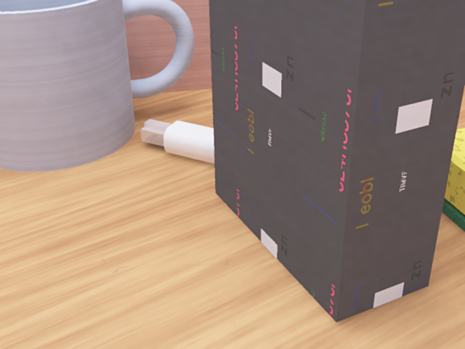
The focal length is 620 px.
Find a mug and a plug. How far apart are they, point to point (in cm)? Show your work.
Mug: pixel (75, 78), depth ≈ 28.0 cm
Plug: pixel (181, 139), depth ≈ 29.8 cm
Gap in the image plane ≈ 5.3 cm
Depth gap = 29.8 - 28.0 = 1.8 cm
Straight-line distance = √(gap in the image plane² + depth gap²) = √(5.3² + 1.8²) = 5.6 cm
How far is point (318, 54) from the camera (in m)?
0.175
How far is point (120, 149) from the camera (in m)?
0.314
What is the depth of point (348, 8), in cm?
15.8
